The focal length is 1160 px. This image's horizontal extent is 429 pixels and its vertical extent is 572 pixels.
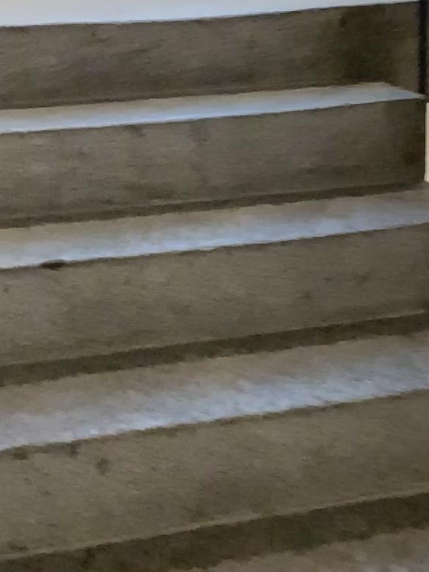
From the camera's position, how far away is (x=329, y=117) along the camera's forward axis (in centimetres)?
207

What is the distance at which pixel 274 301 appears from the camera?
1.80m

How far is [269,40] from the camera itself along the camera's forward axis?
89.9 inches

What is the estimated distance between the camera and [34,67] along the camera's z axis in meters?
2.19

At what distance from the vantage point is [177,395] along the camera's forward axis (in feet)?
5.18

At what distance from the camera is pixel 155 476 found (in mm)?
1511

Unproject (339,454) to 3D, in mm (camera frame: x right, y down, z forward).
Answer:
(169, 227, 1567)

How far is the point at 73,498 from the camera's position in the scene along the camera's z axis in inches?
58.8

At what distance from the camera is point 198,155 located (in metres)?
2.01

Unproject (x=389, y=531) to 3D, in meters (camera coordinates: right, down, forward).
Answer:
(0.23, 0.32, 1.51)

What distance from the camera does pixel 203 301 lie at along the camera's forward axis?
5.84ft
